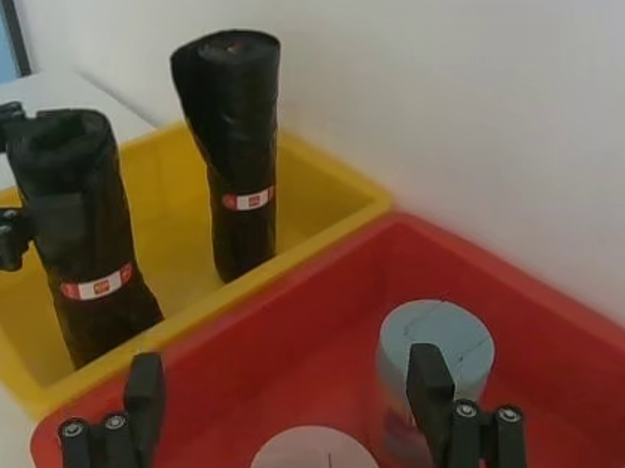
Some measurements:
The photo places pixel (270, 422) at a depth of 310 mm.
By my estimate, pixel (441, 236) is 336 mm from the camera.
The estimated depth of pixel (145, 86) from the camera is 549 mm.
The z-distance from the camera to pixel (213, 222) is 361 mm.
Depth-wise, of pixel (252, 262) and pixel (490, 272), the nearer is pixel (490, 272).
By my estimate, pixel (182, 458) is 293 mm from the camera.
